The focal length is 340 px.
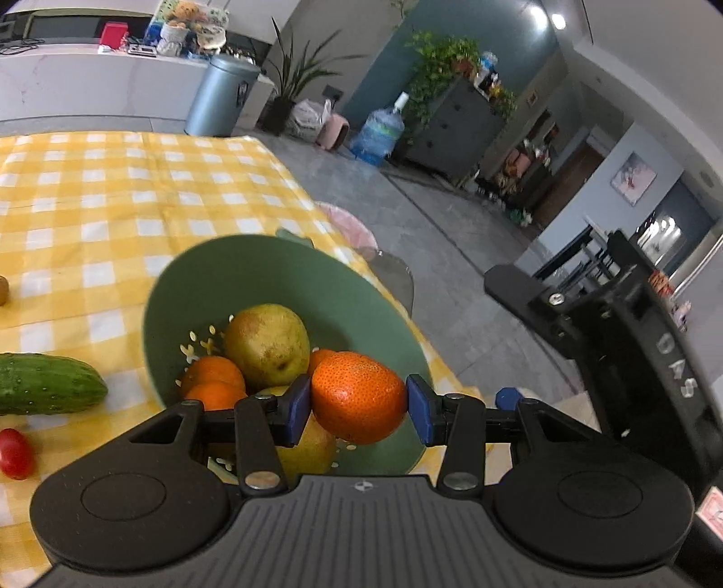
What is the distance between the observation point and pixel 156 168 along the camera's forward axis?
0.350m

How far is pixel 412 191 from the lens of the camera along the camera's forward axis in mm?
2374

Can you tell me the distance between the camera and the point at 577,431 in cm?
7.3

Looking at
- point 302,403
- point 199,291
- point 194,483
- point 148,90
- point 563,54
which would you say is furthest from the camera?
point 563,54

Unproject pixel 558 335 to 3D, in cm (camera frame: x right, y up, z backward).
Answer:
(6.9, -1.2, -10.5)

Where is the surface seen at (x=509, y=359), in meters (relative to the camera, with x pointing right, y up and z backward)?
(0.669, -0.267, -1.422)

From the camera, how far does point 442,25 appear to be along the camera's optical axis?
1.830 meters

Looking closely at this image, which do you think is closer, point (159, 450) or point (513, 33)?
point (159, 450)

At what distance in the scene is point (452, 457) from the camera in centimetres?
6.8

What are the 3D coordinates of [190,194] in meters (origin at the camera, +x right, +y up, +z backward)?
(-0.207, 0.127, -0.353)

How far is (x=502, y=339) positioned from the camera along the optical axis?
4.991ft

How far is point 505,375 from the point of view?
4.281 ft

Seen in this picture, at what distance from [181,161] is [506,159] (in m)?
4.698

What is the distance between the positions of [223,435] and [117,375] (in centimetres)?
15.7

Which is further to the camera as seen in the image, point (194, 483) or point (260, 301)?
point (260, 301)

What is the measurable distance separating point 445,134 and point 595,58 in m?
2.177

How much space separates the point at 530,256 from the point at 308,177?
2539 mm

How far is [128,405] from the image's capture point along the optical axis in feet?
0.572

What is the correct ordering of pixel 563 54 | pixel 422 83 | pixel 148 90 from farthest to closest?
pixel 563 54, pixel 422 83, pixel 148 90

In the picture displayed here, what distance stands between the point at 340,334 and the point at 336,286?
0.042 m

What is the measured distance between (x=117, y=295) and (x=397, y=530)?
0.886 feet

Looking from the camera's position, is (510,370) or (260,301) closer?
(260,301)

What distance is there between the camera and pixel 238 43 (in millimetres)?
1339
